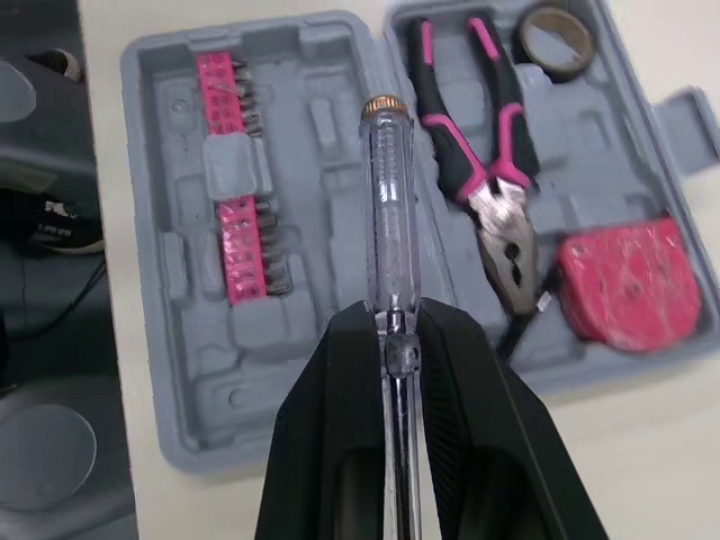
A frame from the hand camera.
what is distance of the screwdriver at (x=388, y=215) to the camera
Approximately 105 mm.
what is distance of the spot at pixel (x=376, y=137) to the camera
Approximately 113 mm.
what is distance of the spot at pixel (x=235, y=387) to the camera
Approximately 186 mm.
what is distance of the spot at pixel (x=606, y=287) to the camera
Approximately 193 mm.
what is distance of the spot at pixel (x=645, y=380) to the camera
Approximately 202 mm.
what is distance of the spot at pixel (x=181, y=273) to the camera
Approximately 190 mm.
